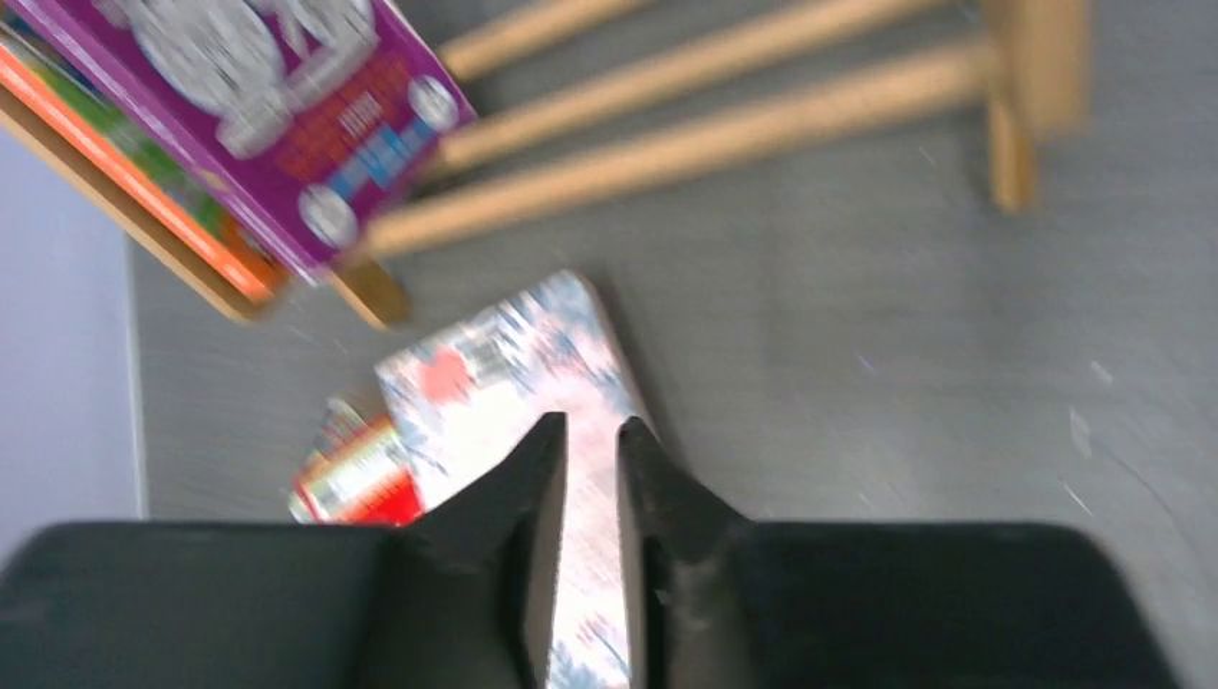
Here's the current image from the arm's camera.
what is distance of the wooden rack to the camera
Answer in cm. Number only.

15.3

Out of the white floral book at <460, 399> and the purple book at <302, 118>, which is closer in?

purple book

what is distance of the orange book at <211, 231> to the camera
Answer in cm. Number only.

26.9

